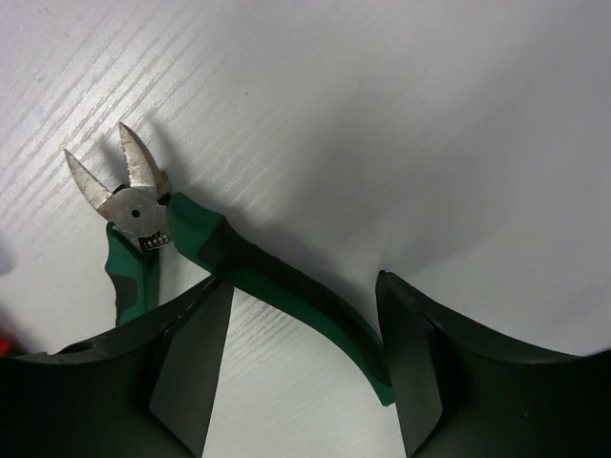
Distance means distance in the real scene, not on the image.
The segment joining the spot at pixel (x=160, y=73) and the spot at pixel (x=305, y=239) has a length of 2.9 in.
Checking the spot at pixel (x=160, y=73) against the spot at pixel (x=50, y=224), the farther from the camera turns out to be the spot at pixel (x=50, y=224).
The spot at pixel (x=511, y=215) lies at roughly 5.3 in from the camera.
